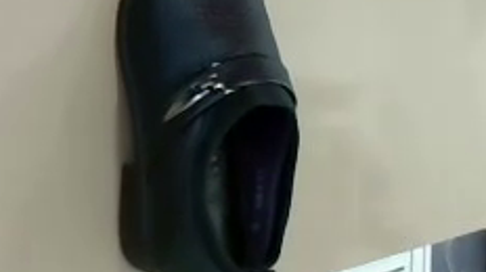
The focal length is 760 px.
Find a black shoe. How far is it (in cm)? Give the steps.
Pixel: (206, 178)
Edges: (124, 82), (290, 80)
Apparent span = √((290 − 124)² + (82 − 80)²) = 166 px
Actual span ≈ 10.1 cm
Depth = focal length × actual span ÷ apparent span = 760 × 10.1 ÷ 166 = 46.2 cm
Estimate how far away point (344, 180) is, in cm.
62.5
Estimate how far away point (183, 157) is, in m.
0.429
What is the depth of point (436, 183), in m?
0.713
